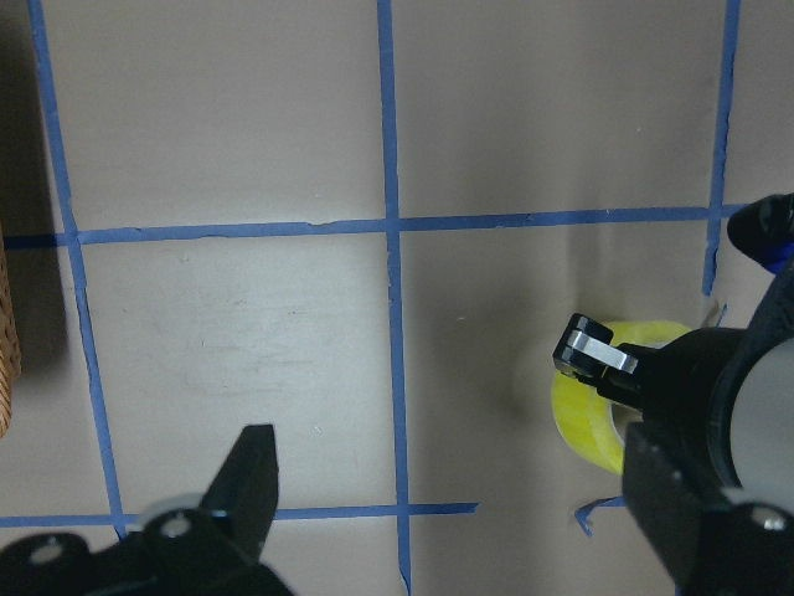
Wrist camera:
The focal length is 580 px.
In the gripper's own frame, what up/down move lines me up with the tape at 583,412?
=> Move the gripper 0.09m down.
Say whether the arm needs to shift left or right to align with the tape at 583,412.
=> Right, I think.
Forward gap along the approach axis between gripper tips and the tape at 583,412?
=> 0.22m.
